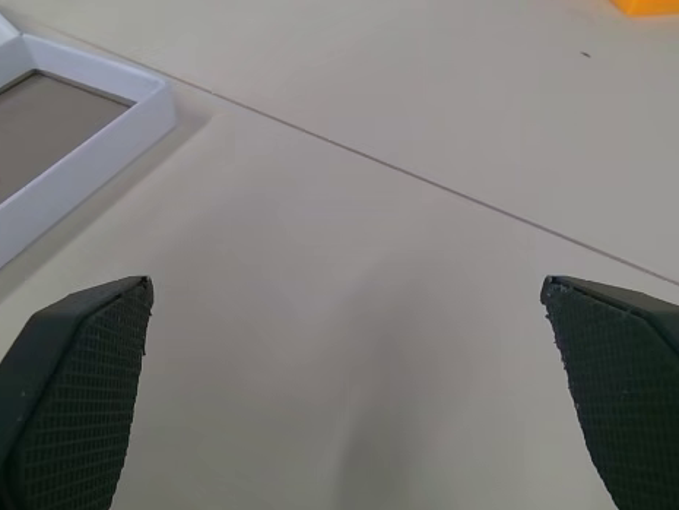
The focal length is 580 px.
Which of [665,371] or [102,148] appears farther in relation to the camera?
[102,148]

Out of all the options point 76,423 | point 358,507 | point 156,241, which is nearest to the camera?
point 76,423

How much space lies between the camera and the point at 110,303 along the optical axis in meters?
0.082

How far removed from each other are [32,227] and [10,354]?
0.461 ft

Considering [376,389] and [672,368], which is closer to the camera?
[672,368]

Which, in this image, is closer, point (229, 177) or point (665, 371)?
point (665, 371)

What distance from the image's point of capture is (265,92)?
25.1 cm

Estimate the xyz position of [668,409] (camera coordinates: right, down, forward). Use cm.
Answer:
(4.0, 1.9, 7.2)

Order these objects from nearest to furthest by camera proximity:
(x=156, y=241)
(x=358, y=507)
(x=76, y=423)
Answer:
(x=76, y=423) → (x=358, y=507) → (x=156, y=241)

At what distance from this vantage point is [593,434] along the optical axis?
0.088 m

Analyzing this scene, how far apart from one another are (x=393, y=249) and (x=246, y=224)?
0.051 m

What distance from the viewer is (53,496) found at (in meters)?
0.060

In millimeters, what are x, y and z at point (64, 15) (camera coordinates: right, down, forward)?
(-151, -132, 305)

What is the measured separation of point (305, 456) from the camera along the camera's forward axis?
0.461 ft

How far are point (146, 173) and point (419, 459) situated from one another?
5.62 inches

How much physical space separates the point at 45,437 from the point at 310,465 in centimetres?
8.9

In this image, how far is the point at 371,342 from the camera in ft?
0.534

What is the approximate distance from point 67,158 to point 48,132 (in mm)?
45

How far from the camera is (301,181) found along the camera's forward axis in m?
0.211

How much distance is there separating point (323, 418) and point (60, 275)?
3.87 inches

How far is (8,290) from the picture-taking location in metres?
0.175

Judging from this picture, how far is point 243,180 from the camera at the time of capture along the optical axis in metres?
0.211

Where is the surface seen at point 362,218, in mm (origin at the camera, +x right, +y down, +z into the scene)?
(8, -12, 198)
